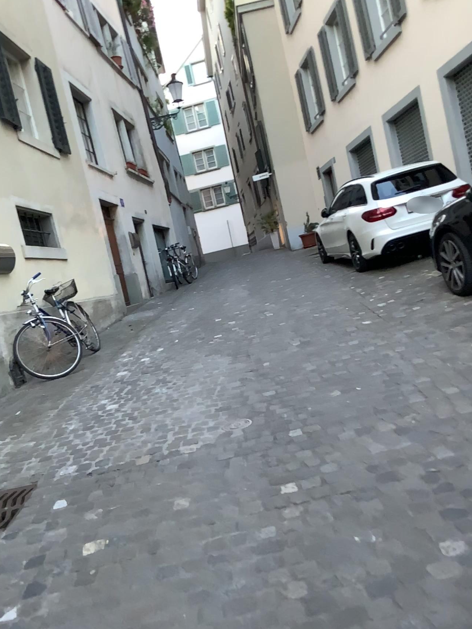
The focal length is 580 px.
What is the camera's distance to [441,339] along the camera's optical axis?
4358mm

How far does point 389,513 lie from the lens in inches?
90.3

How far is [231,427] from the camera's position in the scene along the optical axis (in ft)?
11.7

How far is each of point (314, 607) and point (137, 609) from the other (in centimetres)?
64

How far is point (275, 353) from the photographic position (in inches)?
197

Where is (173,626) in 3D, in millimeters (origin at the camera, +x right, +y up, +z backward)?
(-208, -1045, -1947)

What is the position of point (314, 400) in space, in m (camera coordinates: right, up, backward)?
(0.50, -0.54, -3.70)

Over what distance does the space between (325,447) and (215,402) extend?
1230 mm

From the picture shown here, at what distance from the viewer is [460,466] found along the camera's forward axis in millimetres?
2505

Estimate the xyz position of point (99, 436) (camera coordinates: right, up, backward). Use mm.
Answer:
(-912, -813, -3886)

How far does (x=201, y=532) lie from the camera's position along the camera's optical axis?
8.07 ft

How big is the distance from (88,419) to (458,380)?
2.56 m

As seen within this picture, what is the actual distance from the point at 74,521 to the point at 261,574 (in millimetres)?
1113

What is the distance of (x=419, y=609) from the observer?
1763mm

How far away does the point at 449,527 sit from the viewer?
6.93 feet

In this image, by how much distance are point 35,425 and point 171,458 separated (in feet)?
5.16

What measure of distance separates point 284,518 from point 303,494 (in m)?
0.20

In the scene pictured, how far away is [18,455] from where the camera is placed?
151 inches
